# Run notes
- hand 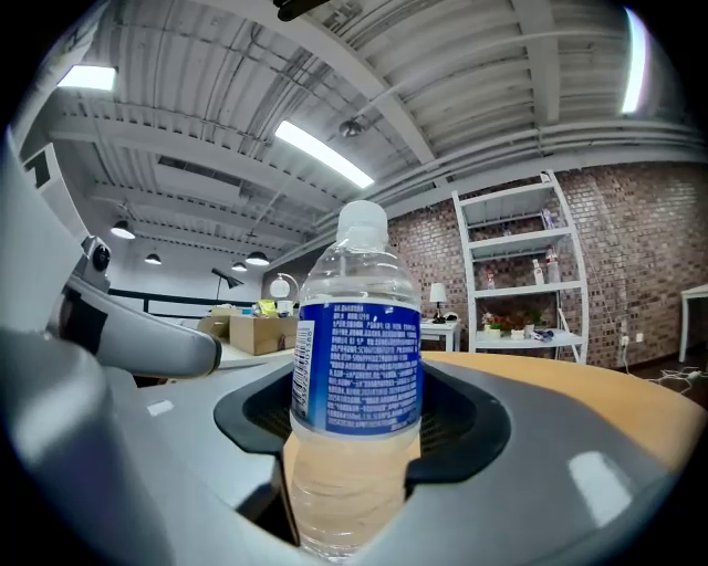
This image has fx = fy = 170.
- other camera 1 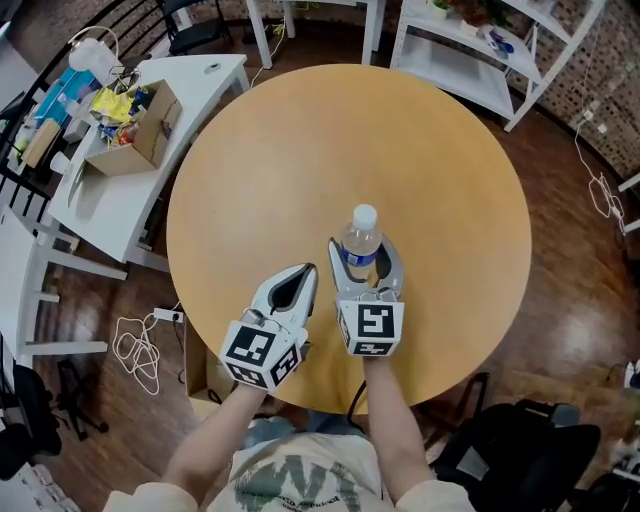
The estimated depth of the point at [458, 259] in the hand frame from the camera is 1.87 m.
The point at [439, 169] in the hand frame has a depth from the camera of 1.71 m.
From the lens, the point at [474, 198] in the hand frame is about 1.24 m away.
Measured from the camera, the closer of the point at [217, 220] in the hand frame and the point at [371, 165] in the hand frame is the point at [371, 165] in the hand frame.
